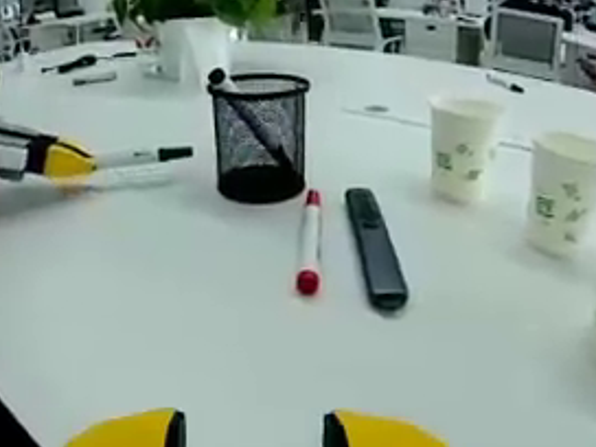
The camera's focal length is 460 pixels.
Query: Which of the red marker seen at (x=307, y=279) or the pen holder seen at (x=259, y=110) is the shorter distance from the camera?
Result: red marker
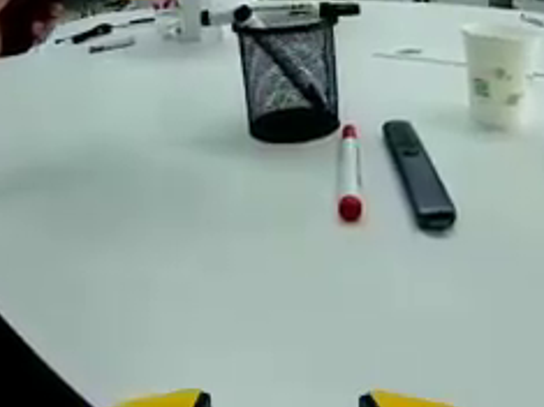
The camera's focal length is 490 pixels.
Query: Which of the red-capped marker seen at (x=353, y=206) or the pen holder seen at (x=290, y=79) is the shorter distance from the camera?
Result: red-capped marker
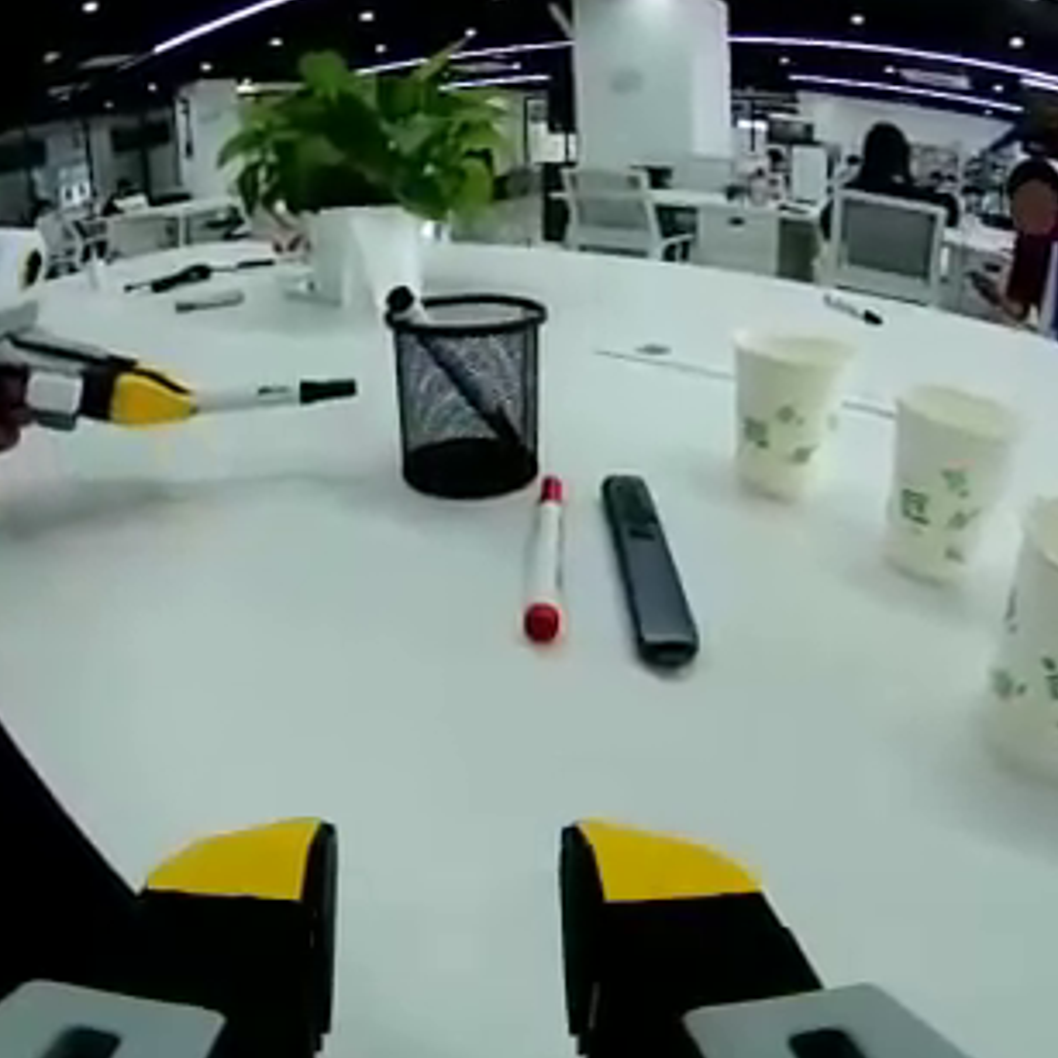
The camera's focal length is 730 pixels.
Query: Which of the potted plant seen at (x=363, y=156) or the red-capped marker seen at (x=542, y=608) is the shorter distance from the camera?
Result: red-capped marker
